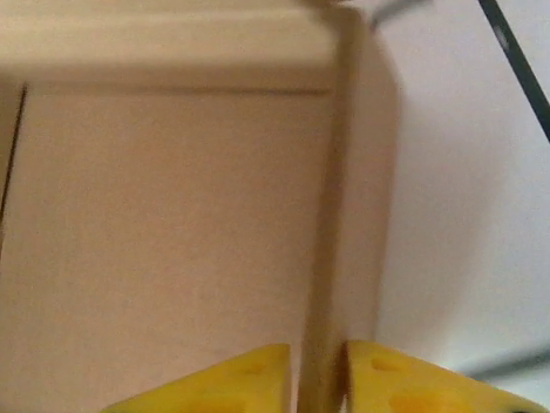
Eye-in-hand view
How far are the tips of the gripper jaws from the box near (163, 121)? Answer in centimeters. I estimate 10.0 cm.
